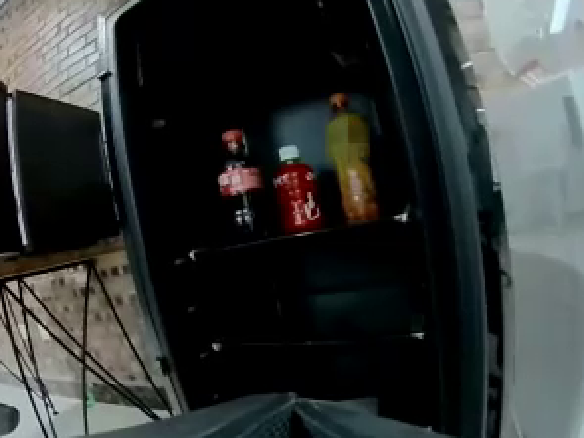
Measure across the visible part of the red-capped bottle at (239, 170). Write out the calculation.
Actual size ≈ 15.6 cm
Edge pixels: (238, 129), (243, 238)
Apparent size = √((243 − 238)² + (238 − 129)²) = 109 px
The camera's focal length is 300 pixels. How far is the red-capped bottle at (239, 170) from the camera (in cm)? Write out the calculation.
Distance from the camera = focal length × actual size / apparent size = 300 × 15.6 / 109 = 42.9 cm
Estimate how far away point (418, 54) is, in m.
0.17
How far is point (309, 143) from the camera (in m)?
0.54
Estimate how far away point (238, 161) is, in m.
0.40
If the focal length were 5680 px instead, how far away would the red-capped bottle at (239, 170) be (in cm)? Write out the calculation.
Distance from the camera = focal length × actual size / apparent size = 5680 × 15.6 / 109 = 812.9 cm
